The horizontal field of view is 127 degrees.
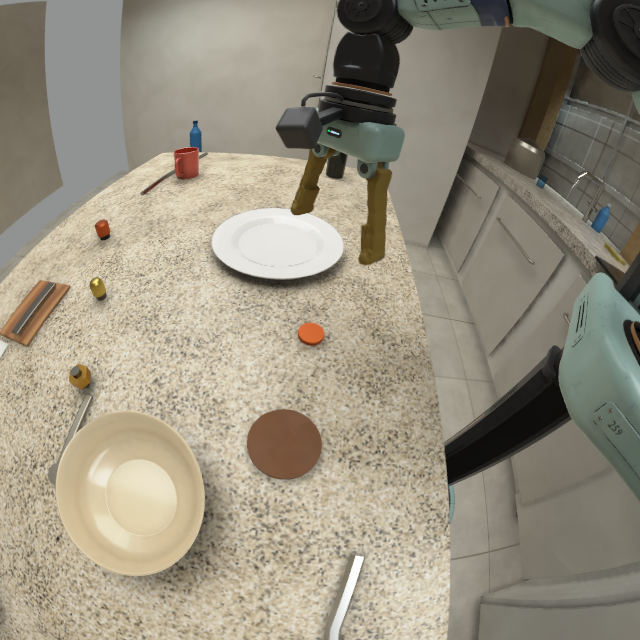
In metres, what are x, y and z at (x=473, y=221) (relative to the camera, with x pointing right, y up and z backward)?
(1.068, 0.685, -1.737)

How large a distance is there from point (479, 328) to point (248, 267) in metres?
1.516

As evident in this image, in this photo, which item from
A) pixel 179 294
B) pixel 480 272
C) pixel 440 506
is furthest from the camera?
pixel 480 272

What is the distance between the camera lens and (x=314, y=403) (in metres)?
0.369

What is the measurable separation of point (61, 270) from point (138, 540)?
58.0 centimetres

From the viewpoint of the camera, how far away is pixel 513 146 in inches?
59.74

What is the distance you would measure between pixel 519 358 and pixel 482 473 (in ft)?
1.863

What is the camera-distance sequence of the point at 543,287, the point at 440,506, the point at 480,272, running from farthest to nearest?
the point at 480,272 > the point at 543,287 > the point at 440,506

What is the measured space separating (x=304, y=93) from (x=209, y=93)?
2.853 ft

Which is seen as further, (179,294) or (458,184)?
(458,184)

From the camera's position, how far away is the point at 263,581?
0.210m

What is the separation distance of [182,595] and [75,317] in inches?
18.36

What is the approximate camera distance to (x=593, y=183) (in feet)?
4.221

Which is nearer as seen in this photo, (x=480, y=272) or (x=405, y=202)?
(x=480, y=272)

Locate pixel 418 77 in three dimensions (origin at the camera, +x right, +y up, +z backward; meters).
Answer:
(0.625, 1.540, -1.304)

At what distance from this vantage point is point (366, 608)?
19.7 centimetres

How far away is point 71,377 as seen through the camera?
293mm

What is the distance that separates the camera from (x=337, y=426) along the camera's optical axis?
351 mm

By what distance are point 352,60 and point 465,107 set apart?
1.966m

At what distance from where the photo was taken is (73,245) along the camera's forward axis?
52.2cm

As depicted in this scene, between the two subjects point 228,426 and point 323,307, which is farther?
point 323,307

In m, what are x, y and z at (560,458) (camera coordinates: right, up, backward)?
(0.918, -0.529, -0.742)

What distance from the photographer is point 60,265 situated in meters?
0.469
